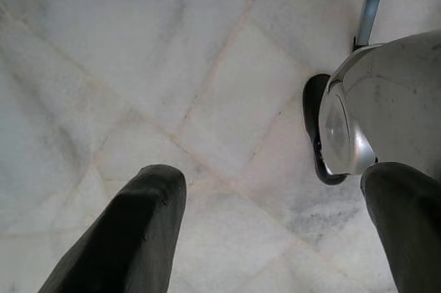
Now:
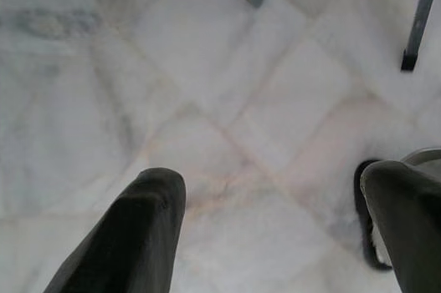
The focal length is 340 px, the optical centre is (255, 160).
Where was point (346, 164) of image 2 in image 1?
[301, 162]
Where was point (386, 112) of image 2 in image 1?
hidden
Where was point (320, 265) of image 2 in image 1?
[284, 258]
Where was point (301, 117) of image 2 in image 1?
[251, 116]
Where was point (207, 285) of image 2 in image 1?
[181, 284]
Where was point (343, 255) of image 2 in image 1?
[304, 246]
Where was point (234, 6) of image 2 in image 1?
out of view
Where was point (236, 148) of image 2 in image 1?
[187, 154]
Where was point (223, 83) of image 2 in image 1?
[161, 84]
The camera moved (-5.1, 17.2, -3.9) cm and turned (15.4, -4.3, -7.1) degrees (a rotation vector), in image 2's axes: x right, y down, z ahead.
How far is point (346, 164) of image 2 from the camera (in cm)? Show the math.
Same point in image 1: (301, 162)
Lens distortion: small
Corrected for the turn = (301, 162) rotated by (-15.4, 4.3, 7.1) degrees = (323, 264)
Disparity in y = 264 - 164 = 100 px
Pixels from centre = 264 - 160 = 104 px
Depth = (focal length * move down - pixels from centre * move ahead) / disparity = (340 * 17.2 - 104 * (-3.9)) / 100 = (5848 - (-405.6)) / 100 = 6253.6 / 100 = 62.5 cm
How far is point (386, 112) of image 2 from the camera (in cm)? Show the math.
Same point in image 1: hidden, so can't triangulate
Estimated depth ≈ 62.4 cm
